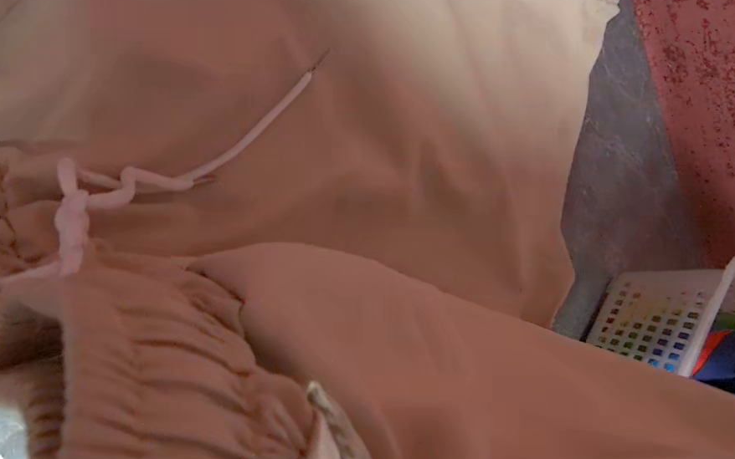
What's the camera depth reading for the spot at [526, 149]?
[a] 226.1 centimeters
[b] 103.1 centimeters
[c] 21.4 centimeters
[d] 47.0 centimeters
Answer: [d]
So is the spot at [660, 267] further from the camera than 170 centimeters, would you say?
[a] Yes
[b] No
Answer: [b]
How far is the spot at [668, 215] from where the picture was taken?
[a] 44.5 centimeters
[b] 73.4 centimeters
[c] 121.3 centimeters
Answer: [b]
How far away does the spot at [571, 226] sit from the point where this was shot?
[a] 57.6 centimeters
[b] 33.5 centimeters
Answer: [a]
